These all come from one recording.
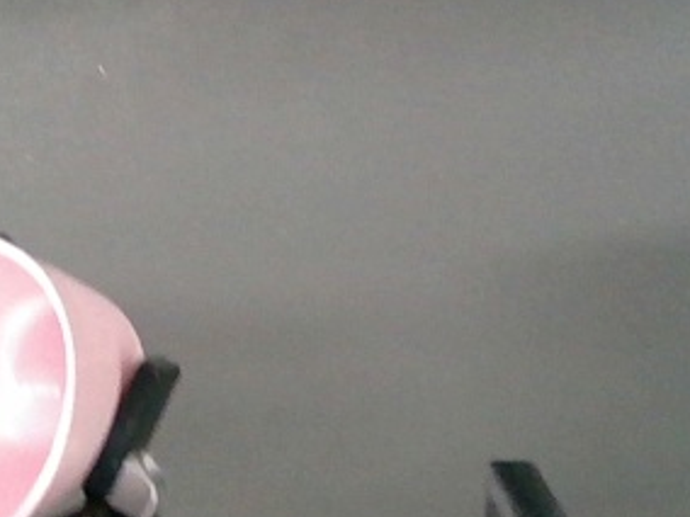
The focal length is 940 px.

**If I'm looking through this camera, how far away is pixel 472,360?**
~23.2 inches

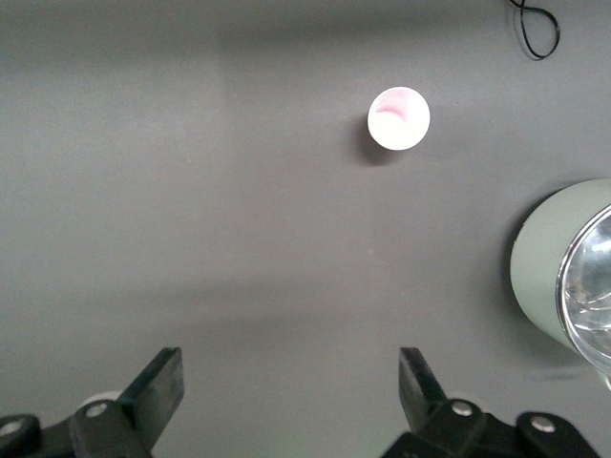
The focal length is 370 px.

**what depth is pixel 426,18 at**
~20.3 inches

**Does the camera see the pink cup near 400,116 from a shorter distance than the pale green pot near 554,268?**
no

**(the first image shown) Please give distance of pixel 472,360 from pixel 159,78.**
~10.4 inches

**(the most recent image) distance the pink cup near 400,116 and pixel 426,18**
~5.5 inches

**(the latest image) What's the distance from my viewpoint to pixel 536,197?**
~21.6 inches

